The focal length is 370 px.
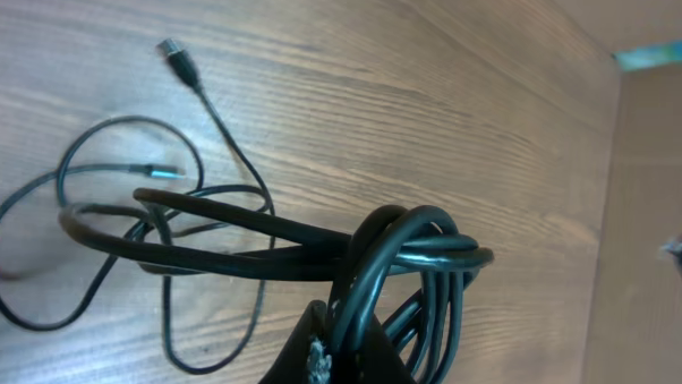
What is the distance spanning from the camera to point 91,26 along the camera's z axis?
28.8 cm

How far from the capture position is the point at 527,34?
606mm

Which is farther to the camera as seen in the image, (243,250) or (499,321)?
(499,321)

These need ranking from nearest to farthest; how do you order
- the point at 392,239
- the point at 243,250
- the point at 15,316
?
the point at 392,239
the point at 15,316
the point at 243,250

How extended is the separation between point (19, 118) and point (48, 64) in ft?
0.148

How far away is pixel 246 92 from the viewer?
35.7 cm

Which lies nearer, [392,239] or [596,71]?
[392,239]

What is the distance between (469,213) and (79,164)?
47.9cm

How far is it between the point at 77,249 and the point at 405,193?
1.141ft

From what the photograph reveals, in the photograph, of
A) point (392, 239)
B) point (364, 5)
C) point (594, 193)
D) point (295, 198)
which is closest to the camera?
point (392, 239)

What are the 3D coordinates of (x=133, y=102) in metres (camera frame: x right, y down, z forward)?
(-0.172, -0.074, 0.307)

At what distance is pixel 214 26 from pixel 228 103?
0.230 ft

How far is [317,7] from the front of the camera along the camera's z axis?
15.51 inches

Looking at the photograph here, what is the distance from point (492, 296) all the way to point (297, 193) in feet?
1.291

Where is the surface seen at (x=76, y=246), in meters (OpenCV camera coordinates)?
(-0.209, 0.043, 0.292)

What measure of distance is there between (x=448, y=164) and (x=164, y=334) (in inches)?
15.69

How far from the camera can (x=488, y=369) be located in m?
0.602

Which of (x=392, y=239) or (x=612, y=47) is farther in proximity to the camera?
(x=612, y=47)

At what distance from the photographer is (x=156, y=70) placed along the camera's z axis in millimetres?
315

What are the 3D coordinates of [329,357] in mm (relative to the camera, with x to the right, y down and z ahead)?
(-2, 30, 67)

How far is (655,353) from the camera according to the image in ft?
2.291

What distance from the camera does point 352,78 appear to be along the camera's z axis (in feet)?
1.387

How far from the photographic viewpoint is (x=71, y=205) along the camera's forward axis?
288 mm
